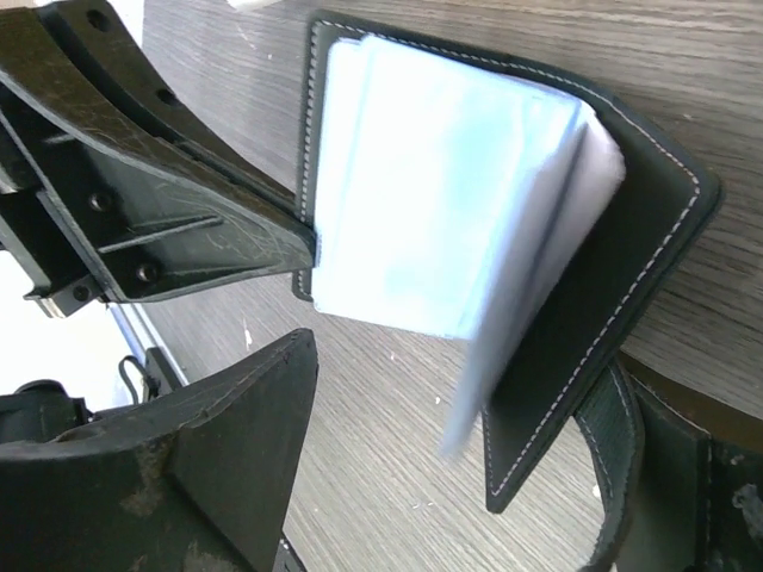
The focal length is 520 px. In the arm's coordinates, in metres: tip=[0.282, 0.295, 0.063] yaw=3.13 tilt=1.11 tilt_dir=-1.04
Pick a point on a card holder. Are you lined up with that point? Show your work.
Card holder: pixel (662, 207)
Spot straight below the gripper: (546, 334)
Gap right in the picture ≈ 0.061 m
Gap up in the picture ≈ 0.035 m
Picture right, in the arm's axes = (cos(yaw), sin(yaw)) = (cos(3.13), sin(3.13)) = (-1.000, 0.012)
Picture up, in the arm's axes = (-sin(yaw), cos(yaw)) = (-0.012, -1.000)
Move = gap right × picture right + gap up × picture up = 0.061 × (-1.000, 0.012) + 0.035 × (-0.012, -1.000) = (-0.061, -0.034) m
Target = tip + move = (0.282, 0.295) + (-0.061, -0.034) = (0.221, 0.261) m
Length of the move = √((-0.061)² + (-0.034)²) = 0.070 m
Lined up (within 0.02 m)? 0.070 ≥ 0.02, so no
